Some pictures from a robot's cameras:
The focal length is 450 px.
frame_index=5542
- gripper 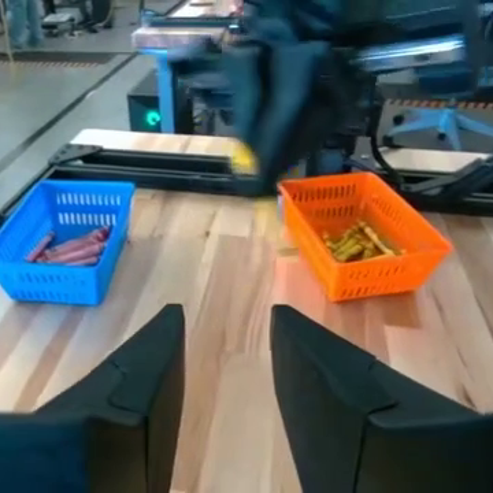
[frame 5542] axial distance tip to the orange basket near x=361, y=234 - 14.5 inches
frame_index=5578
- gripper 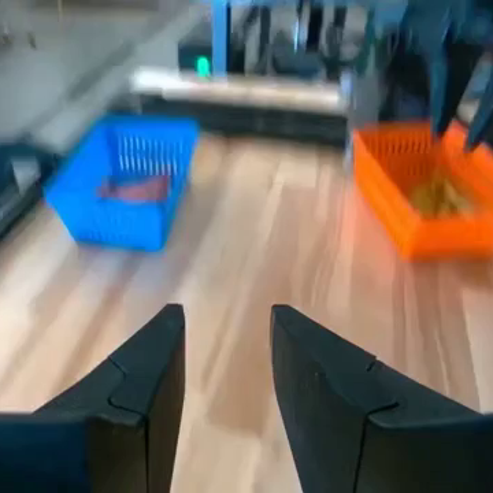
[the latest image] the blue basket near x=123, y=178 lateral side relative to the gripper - Left
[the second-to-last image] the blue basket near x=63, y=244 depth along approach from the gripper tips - 14.3 inches
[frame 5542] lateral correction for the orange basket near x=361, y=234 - Right
